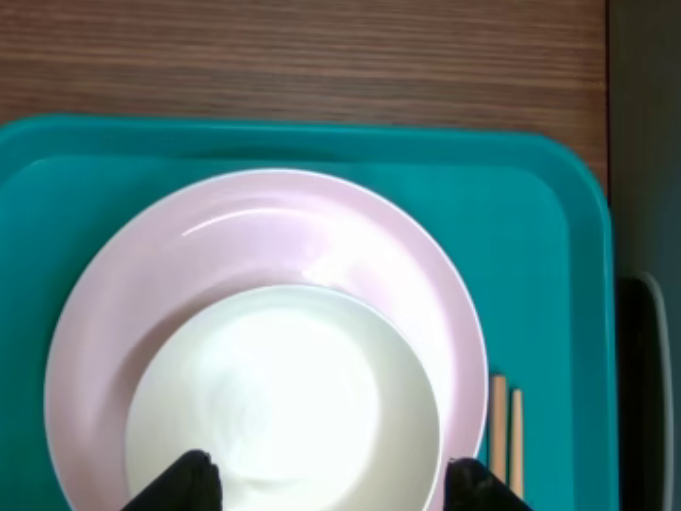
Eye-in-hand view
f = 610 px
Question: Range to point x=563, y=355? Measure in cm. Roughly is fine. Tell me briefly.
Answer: In this image, the depth of point x=563, y=355 is roughly 31 centimetres.

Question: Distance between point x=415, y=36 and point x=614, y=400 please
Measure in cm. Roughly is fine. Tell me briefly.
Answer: The real-world distance between point x=415, y=36 and point x=614, y=400 is approximately 20 centimetres.

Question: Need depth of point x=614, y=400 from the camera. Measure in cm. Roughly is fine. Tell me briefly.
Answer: The distance between the lens and point x=614, y=400 is 30 centimetres.

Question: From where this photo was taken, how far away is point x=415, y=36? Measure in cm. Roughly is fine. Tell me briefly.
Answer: From the viewpoint of this photo, point x=415, y=36 is 30 centimetres away.

